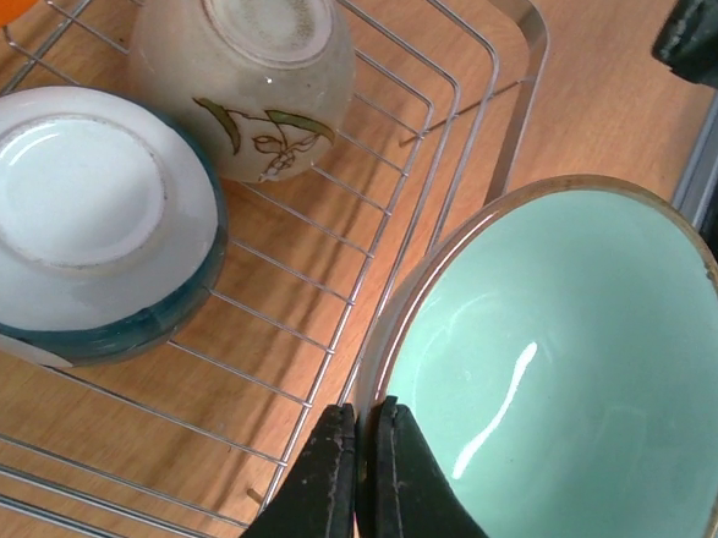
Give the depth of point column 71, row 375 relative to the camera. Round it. around 21 centimetres
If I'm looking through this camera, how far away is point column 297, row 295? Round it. around 28 centimetres
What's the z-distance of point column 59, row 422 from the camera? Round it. around 22 centimetres
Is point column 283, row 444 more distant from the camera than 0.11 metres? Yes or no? yes
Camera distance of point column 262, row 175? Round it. around 25 centimetres
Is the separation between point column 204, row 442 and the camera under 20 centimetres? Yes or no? no
